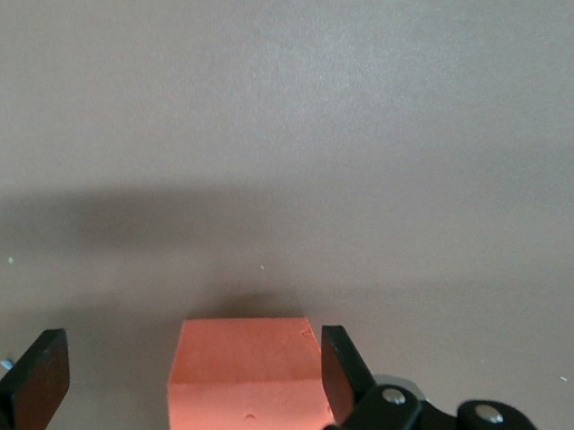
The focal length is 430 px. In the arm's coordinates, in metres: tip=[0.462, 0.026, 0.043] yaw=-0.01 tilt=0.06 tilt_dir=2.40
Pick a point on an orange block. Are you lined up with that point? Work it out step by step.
Orange block: at (245, 380)
Going straight down, the gripper lands at: (204, 292)
Gap right in the picture ~ 0.019 m
Gap up in the picture ~ -0.017 m
Picture right, in the arm's axes = (cos(yaw), sin(yaw)) = (cos(-0.01), sin(-0.01)) = (1.000, -0.010)
Picture up, in the arm's axes = (-sin(yaw), cos(yaw)) = (0.010, 1.000)
Move = gap right * picture right + gap up * picture up = 0.019 * (1.000, -0.010) + (-0.017) * (0.010, 1.000) = (0.019, -0.017) m
New position = tip + move = (0.462, 0.026) + (0.019, -0.017) = (0.481, 0.009) m
Length of the move = sqrt(0.019**2 + (-0.017)**2) = 0.025 m
Lined up (within 0.02 m)? 0.025 >= 0.02, so no
